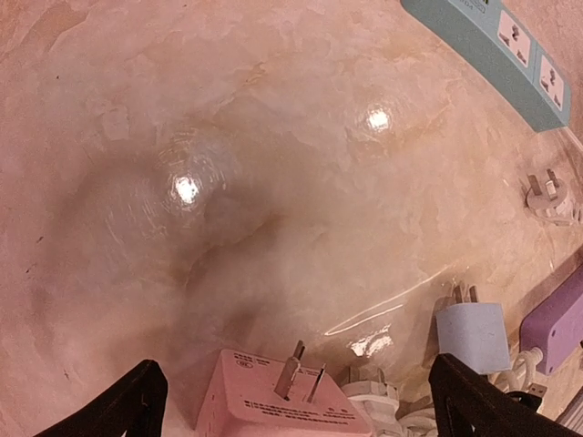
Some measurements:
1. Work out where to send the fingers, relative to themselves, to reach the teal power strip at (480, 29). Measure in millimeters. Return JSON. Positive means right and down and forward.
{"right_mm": 117, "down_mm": -126, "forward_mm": 126}
